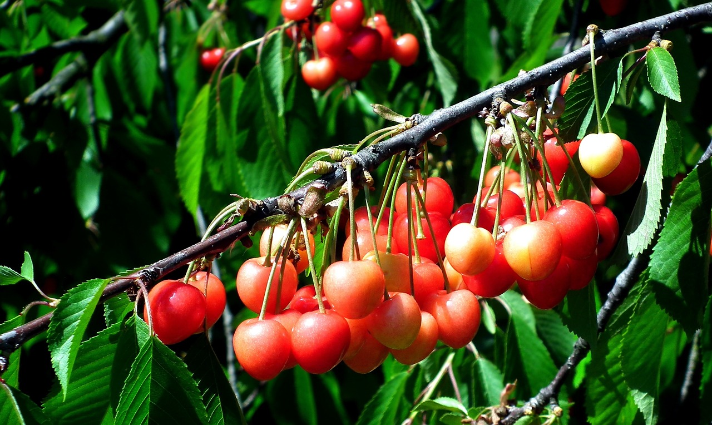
the red cherry at (320, 340) est. width:
0.02m
max dimension of the cherry stem at (594, 80):
0.04m
the red cherry at (320, 340) depth (from camera):
0.34m
